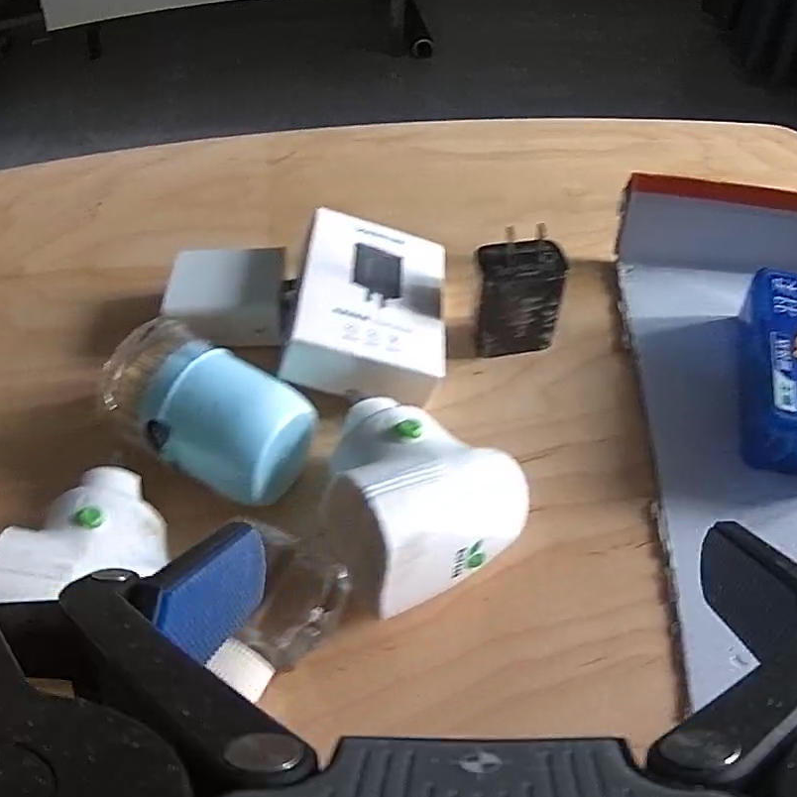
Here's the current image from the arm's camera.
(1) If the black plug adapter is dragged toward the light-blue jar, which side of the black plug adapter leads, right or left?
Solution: left
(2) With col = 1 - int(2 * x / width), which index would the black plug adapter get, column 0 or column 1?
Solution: column 0
